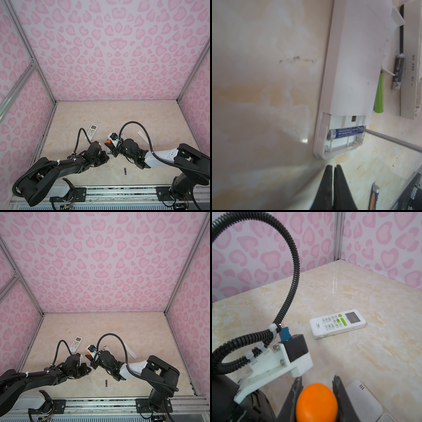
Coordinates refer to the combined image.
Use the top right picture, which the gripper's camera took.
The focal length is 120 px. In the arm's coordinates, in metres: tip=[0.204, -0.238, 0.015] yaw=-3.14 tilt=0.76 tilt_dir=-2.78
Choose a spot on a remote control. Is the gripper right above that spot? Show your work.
Remote control: pixel (351, 63)
Spot straight below the gripper: (324, 166)
Offset right in the picture ~ 0.011 m
Offset up in the picture ~ 0.078 m
Picture right, in the arm's axes = (cos(yaw), sin(yaw)) = (cos(-3.14), sin(-3.14)) = (-1.000, -0.002)
Picture up, in the arm's axes = (-sin(yaw), cos(yaw)) = (0.002, -1.000)
Move = offset right * picture right + offset up * picture up = 0.011 * (-1.000, -0.002) + 0.078 * (0.002, -1.000) = (-0.011, -0.078) m
Target = tip + move = (0.204, -0.238) + (-0.011, -0.078) = (0.193, -0.316) m
Distance to move = sqrt((-0.011)**2 + (-0.078)**2) = 0.079 m
Lined up (within 0.02 m)? 0.079 >= 0.02, so no
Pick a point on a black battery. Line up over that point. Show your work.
Black battery: pixel (398, 72)
Spot straight below the gripper: (324, 166)
Offset right in the picture ~ 0.117 m
Offset up in the picture ~ 0.075 m
Picture right, in the arm's axes = (cos(yaw), sin(yaw)) = (cos(-3.14), sin(-3.14)) = (-1.000, -0.002)
Picture up, in the arm's axes = (-sin(yaw), cos(yaw)) = (0.002, -1.000)
Move = offset right * picture right + offset up * picture up = 0.117 * (-1.000, -0.002) + 0.075 * (0.002, -1.000) = (-0.117, -0.075) m
Target = tip + move = (0.204, -0.238) + (-0.117, -0.075) = (0.087, -0.313) m
Distance to move = sqrt((-0.117)**2 + (-0.075)**2) = 0.139 m
Lined up before moving (within 0.02 m)? 0.139 >= 0.02, so no
